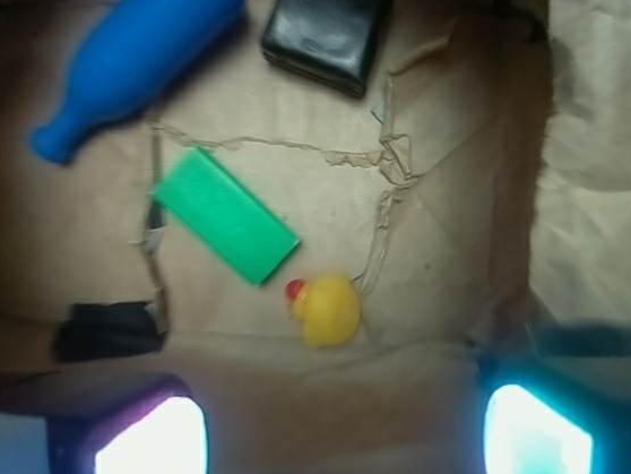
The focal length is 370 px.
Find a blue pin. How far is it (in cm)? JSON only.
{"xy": [136, 61], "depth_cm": 13.9}
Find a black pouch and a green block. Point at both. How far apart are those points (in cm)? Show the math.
Black pouch: at (326, 32), depth ≈ 14.4 cm
Green block: at (225, 215), depth ≈ 16.2 cm
Gap across the image ≈ 8.3 cm
Depth gap = 16.2 - 14.4 = 1.8 cm
Straight-line distance = √(gap across the image² + depth gap²) = √(8.3² + 1.8²) = 8.5 cm
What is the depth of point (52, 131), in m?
0.161
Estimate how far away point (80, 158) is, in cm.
17.1
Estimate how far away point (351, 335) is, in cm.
16.8
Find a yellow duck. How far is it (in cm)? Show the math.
Location: (326, 309)
Edges: (315, 281), (343, 344)
Apparent size = √((343 - 315)² + (344 - 281)²) = 69 px
Actual size ≈ 3.0 cm
Depth = focal length · actual size / apparent size = 370 · 3.0 / 69 = 16.1 cm
